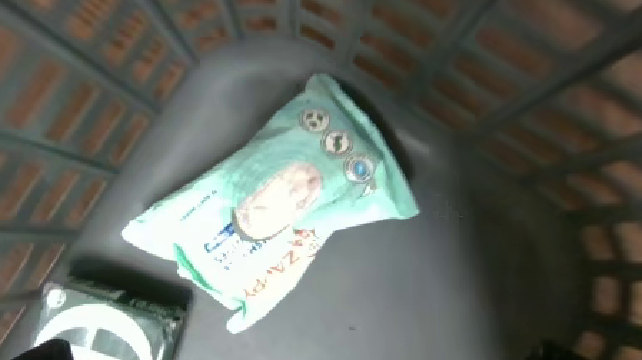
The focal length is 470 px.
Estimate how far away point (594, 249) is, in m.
0.217
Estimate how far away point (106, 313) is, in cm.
21.5
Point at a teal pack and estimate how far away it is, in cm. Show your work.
Position in the image: (312, 182)
Edge pixels: (194, 281), (379, 133)
Apparent span = sqrt((379 - 194)**2 + (281 - 133)**2) = 237 px
Physical span ~ 11.1 cm
Distance = focal length * physical span / apparent span = 470 * 11.1 / 237 = 22.0 cm
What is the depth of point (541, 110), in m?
0.167
